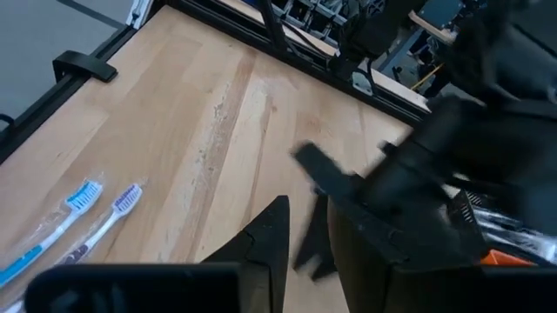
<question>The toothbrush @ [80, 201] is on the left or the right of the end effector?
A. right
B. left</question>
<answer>B</answer>
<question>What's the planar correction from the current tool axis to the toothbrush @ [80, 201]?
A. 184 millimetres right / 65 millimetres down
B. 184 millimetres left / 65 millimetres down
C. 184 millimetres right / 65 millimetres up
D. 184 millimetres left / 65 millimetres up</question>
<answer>B</answer>
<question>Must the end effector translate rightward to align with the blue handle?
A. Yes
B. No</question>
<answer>B</answer>
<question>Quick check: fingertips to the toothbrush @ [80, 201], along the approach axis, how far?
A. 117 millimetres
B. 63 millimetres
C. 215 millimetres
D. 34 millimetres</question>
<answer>A</answer>
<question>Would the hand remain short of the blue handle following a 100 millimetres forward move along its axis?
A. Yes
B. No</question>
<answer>B</answer>
